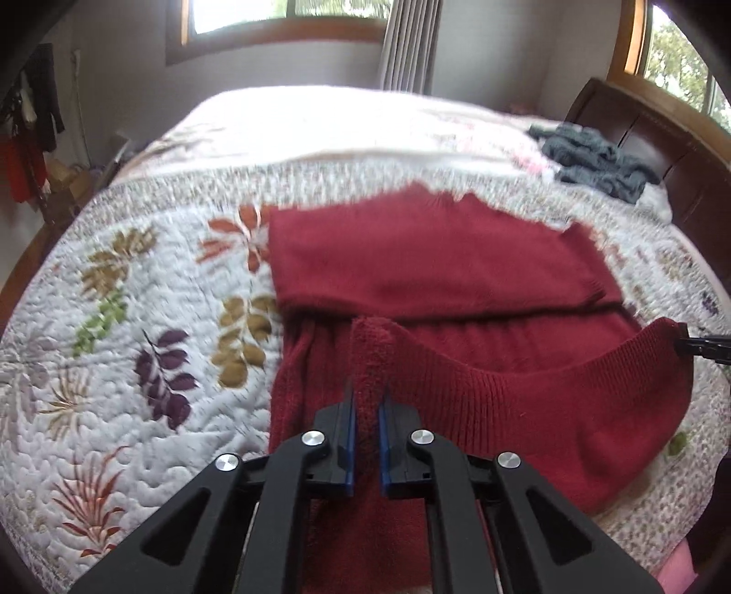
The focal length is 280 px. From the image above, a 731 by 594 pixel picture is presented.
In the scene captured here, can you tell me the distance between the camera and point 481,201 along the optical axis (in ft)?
1.355

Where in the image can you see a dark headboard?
[640,133]

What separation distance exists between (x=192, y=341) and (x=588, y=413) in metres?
0.341

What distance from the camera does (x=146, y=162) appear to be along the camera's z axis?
0.479 metres

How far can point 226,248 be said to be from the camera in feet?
0.908

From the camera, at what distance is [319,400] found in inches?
7.12

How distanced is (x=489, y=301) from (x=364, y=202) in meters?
0.218

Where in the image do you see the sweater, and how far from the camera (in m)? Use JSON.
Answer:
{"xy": [434, 255], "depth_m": 0.283}

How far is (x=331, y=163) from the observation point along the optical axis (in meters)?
0.475

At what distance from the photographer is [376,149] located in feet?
1.700

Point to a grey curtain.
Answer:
[408, 46]

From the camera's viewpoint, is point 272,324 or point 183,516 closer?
point 183,516

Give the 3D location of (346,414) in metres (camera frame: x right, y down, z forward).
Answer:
(-0.006, 0.035, 0.091)

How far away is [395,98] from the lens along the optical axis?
93.3cm

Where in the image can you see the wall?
[67, 99]

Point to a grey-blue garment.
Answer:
[594,157]

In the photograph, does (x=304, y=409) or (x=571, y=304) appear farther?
(x=571, y=304)

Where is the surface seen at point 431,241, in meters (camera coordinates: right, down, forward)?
(0.073, -0.076, 0.299)

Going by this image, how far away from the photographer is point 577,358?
23.0 centimetres

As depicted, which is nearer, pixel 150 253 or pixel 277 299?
pixel 277 299

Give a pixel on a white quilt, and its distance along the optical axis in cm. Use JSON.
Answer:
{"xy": [136, 411], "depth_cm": 14.9}

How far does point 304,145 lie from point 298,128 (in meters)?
0.153

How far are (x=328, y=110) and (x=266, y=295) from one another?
0.809 metres
